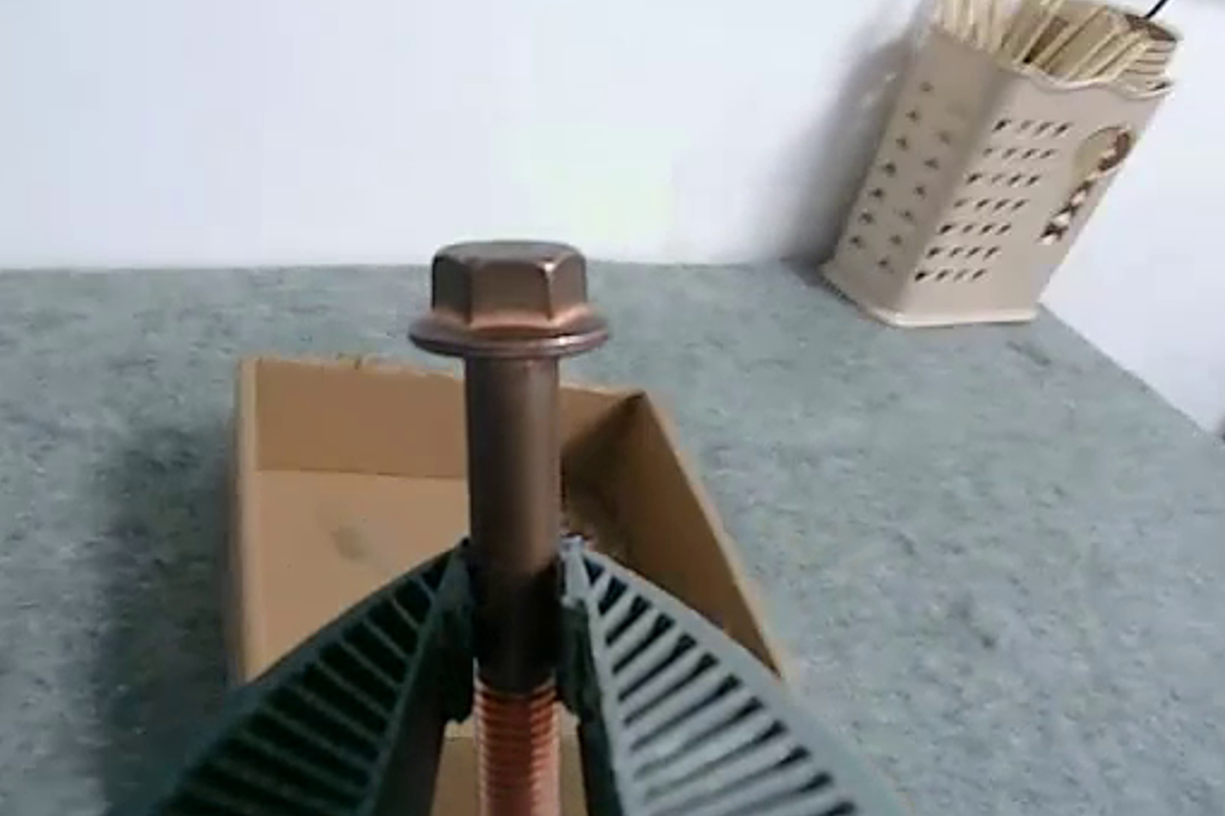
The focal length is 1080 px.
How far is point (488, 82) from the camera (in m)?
0.507
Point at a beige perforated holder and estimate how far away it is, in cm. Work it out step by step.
Pixel: (978, 181)
Endpoints: (914, 325), (1040, 74)
Size in the image = √((1040 − 914)² + (325 − 74)²) = 281 px
Actual size ≈ 15.5 cm
Depth = focal length × actual size / size in the image = 1080 × 15.5 / 281 = 59.6 cm
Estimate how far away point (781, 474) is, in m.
0.485
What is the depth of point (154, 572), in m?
0.343
